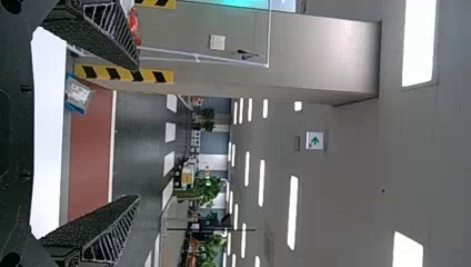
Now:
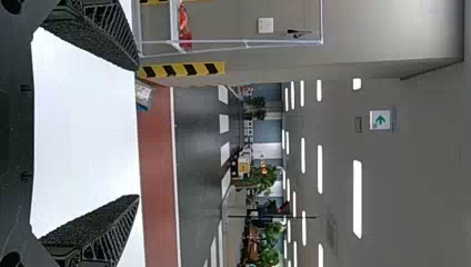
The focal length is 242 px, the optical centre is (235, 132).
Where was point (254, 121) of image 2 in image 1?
[202, 132]
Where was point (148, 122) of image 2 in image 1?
[83, 126]
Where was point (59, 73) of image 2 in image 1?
out of view
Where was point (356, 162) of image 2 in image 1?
[293, 178]
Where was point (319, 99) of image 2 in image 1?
[265, 116]
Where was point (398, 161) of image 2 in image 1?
[327, 179]
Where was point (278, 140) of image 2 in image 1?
[224, 152]
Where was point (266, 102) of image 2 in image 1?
[215, 114]
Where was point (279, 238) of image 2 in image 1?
[219, 251]
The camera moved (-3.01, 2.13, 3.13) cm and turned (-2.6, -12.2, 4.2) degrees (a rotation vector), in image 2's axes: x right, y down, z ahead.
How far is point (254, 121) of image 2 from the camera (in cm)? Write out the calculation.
Match in image 1: (202, 132)
Lens distortion: small
With the camera's turn undone = (202, 132) rotated by (2.6, 12.2, -4.2) degrees = (253, 122)
Shift in x = 253 - 254 = -1 px, too small to triangulate
Depth ≈ 1157.6 cm
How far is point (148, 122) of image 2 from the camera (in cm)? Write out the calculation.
Match in image 1: (83, 126)
Lens distortion: small
With the camera's turn undone = (83, 126) rotated by (2.6, 12.2, -4.2) degrees = (147, 124)
Shift in y = 124 - 122 = 2 px, too small to triangulate
Depth ≈ 242.6 cm
